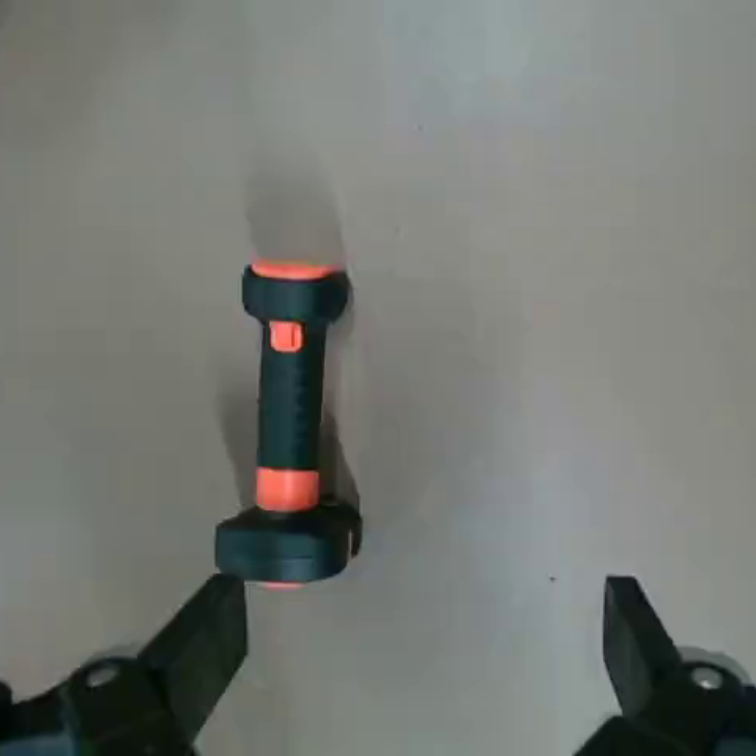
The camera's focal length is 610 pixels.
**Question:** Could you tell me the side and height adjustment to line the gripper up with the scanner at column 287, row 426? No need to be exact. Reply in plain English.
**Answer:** 82 millimetres to the left and 11 millimetres up to line up with the scanner at column 287, row 426.

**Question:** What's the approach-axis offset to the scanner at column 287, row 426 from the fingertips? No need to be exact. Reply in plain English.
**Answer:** It's 155 millimetres.

